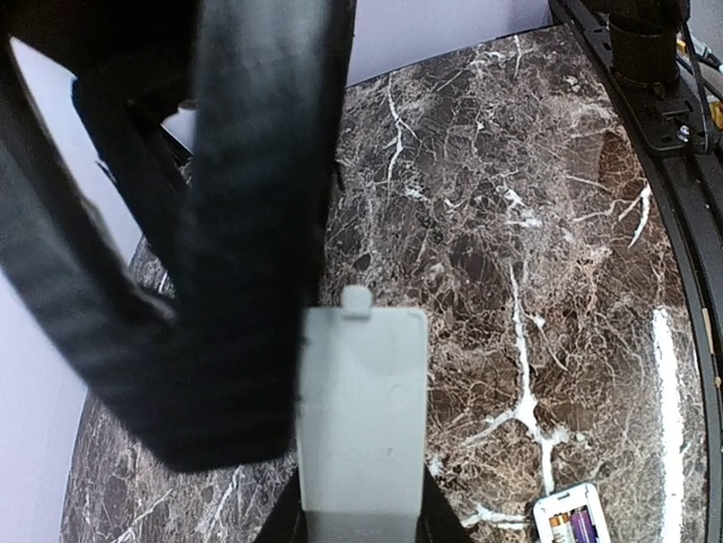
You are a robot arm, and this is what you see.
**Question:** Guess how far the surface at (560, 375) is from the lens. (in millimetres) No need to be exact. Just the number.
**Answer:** 205

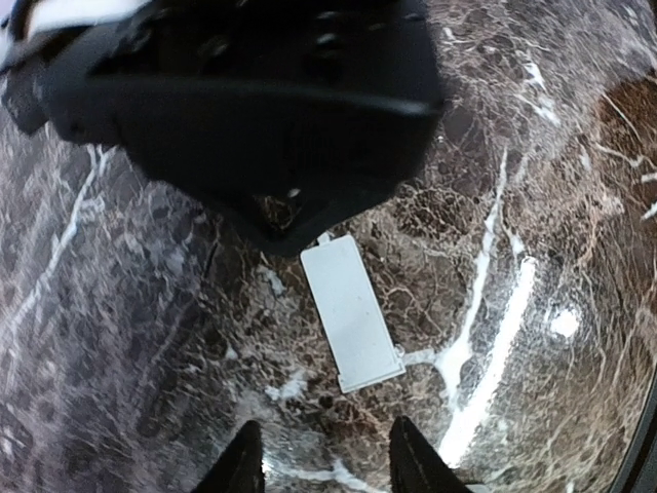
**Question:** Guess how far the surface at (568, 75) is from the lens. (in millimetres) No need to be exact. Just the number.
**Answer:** 154

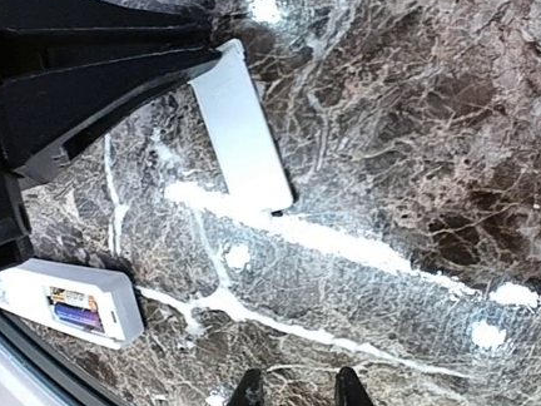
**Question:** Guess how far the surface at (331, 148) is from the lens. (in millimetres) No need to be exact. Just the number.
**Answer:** 139

